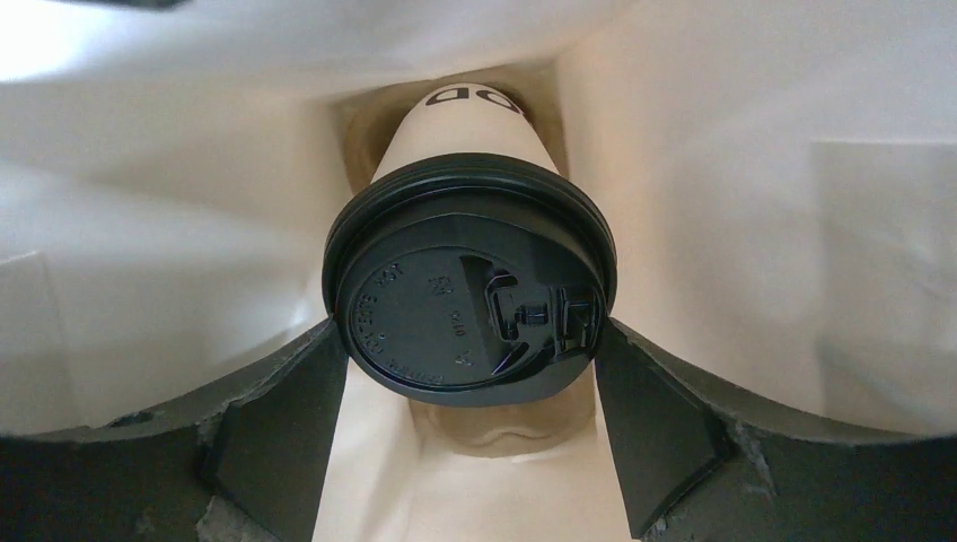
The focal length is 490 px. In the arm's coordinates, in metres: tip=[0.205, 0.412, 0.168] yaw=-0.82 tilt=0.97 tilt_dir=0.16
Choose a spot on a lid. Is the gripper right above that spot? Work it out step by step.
Lid: at (470, 271)
Going straight down, the gripper lands at: (470, 327)
Offset right in the image ≈ -0.012 m
Offset up in the image ≈ 0.019 m
Image right, in the arm's axes = (cos(yaw), sin(yaw)) = (cos(-0.82), sin(-0.82)) = (0.682, -0.731)
Image up, in the arm's axes = (-sin(yaw), cos(yaw)) = (0.731, 0.682)
Move = offset right × image right + offset up × image up = -0.012 × (0.682, -0.731) + 0.019 × (0.731, 0.682) = (0.006, 0.022) m
Target = tip + move = (0.205, 0.412) + (0.006, 0.022) = (0.211, 0.434) m
Length of the move = √(0.006² + 0.022²) = 0.023 m
Lined up (within 0.02 m)? 0.023 ≥ 0.02, so no
